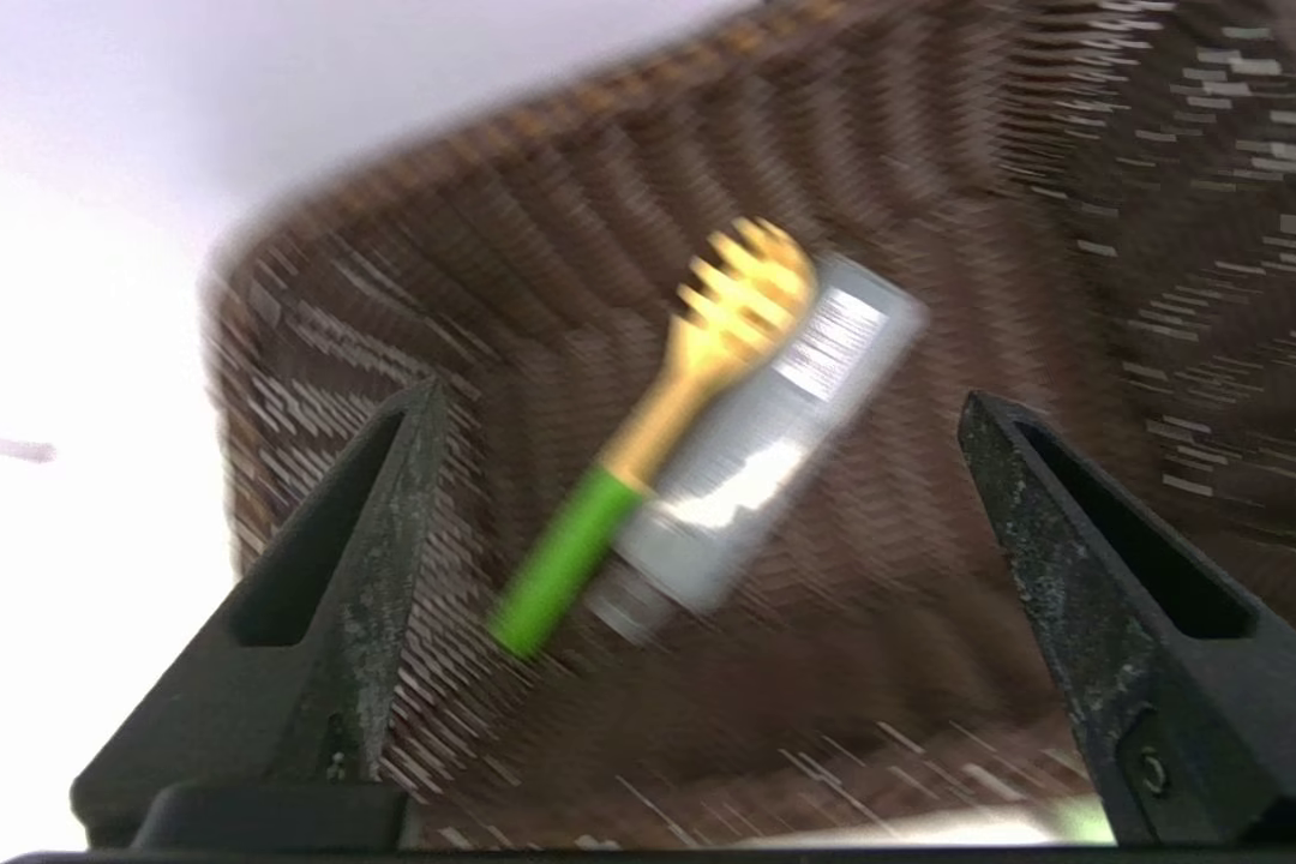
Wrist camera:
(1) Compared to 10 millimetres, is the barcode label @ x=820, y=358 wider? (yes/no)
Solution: yes
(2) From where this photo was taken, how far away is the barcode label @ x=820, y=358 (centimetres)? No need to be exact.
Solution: roughly 26 centimetres
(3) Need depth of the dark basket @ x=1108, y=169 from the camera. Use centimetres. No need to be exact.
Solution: roughly 22 centimetres
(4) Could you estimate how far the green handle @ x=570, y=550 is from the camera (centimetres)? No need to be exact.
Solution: roughly 27 centimetres
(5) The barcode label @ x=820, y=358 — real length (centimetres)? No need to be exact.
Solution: roughly 3 centimetres
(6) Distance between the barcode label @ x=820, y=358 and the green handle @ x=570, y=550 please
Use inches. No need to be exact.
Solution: roughly 4 inches
